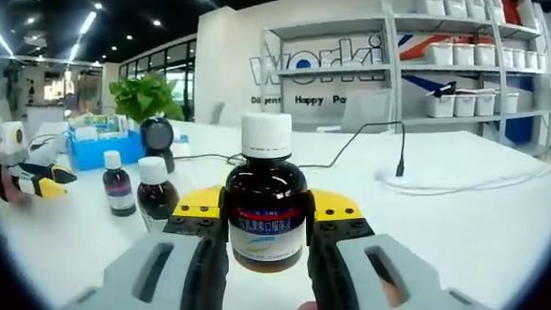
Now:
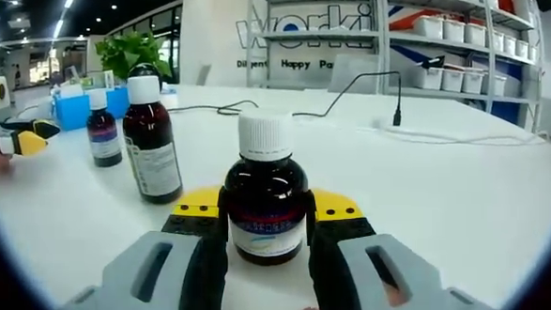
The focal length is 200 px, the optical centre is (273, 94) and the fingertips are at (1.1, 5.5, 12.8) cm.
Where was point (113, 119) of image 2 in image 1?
[127, 176]
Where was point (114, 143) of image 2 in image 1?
[129, 197]
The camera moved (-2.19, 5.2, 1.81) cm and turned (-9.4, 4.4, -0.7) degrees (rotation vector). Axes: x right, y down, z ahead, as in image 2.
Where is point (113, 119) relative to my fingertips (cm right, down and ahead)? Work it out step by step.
Match in image 1: (127, 176)
Lens distortion: too large to triangulate
Estimated depth ≈ 20.3 cm
Right of the camera ≈ -21.7 cm
Down from the camera ≈ 3.4 cm
Offset = (right, down, depth) - fingertips = (-21.7, 3.4, 20.3) - (1.1, 5.5, 12.8) = (-22.8, -2.1, 7.5) cm
Between the fingers? no
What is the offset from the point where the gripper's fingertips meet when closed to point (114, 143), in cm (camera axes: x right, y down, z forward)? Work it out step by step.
Match in image 1: (129, 197)
Lens distortion: too large to triangulate
Estimated depth ≈ 19.9 cm
Right of the camera ≈ -21.4 cm
Down from the camera ≈ 6.6 cm
Offset = (right, down, depth) - fingertips = (-21.4, 6.6, 19.9) - (1.1, 5.5, 12.8) = (-22.5, 1.1, 7.1) cm
Between the fingers? no
